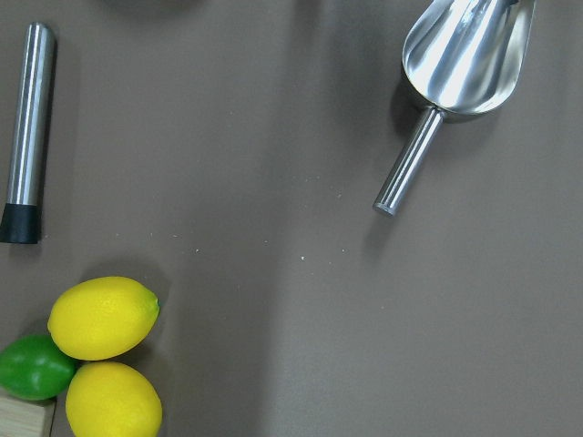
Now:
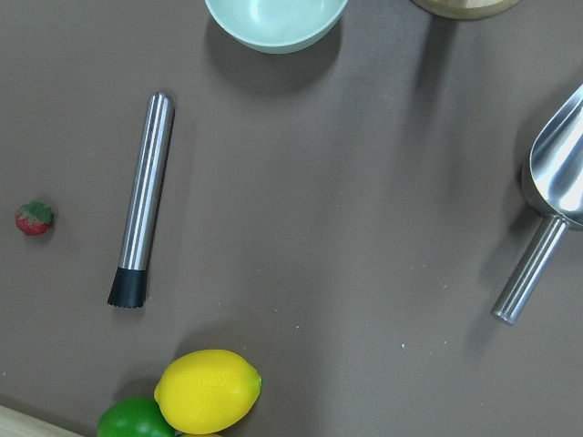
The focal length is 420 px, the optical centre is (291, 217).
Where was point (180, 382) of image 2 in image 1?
[69, 306]
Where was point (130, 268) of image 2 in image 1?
[19, 203]
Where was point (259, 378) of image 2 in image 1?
[155, 299]
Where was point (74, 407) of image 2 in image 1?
out of view
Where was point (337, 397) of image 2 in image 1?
[241, 315]
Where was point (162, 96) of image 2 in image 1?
[40, 26]
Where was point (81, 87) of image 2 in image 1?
out of view
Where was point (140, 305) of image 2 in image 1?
[34, 241]
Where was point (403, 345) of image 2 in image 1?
[302, 257]
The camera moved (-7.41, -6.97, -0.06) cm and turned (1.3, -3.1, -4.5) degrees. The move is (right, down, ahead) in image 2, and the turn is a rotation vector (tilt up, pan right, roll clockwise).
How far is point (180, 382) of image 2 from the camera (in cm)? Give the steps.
Same point in image 1: (69, 306)
Lens distortion: small
Corrected for the turn = (69, 306) rotated by (-1.3, 3.1, 4.5) degrees = (90, 297)
Parallax in x = 90 - 180 = -90 px
Pixels from centre = 90 - 291 = -201 px
Depth = (focal length × move right - pixels from centre × move ahead) / parallax = (420 × (-7.41) - (-201) × (-0.06)) / (-90) = (-3112.2 - 12.06) / (-90) = -3124.26 / (-90) = 34.7 cm
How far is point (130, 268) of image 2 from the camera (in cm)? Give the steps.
Same point in image 1: (19, 203)
Lens distortion: small
Corrected for the turn = (19, 203) rotated by (-1.3, 3.1, 4.5) degrees = (52, 193)
Parallax in x = 52 - 130 = -78 px
Pixels from centre = 52 - 291 = -239 px
Depth = (focal length × move right - pixels from centre × move ahead) / parallax = (420 × (-7.41) - (-239) × (-0.06)) / (-78) = (-3112.2 - 14.34) / (-78) = -3126.54 / (-78) = 40.1 cm
